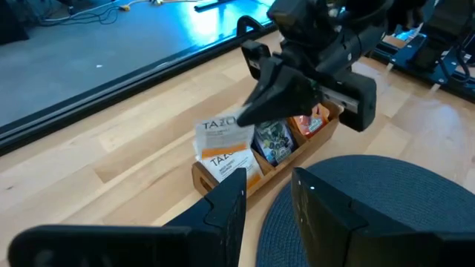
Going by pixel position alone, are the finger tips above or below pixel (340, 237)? Above.
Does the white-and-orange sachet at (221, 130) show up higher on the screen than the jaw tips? Yes.
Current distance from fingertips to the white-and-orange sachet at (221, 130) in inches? 6.2 inches.
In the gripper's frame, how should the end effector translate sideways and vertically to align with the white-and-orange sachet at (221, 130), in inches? Left 1.2 inches and down 1.1 inches.
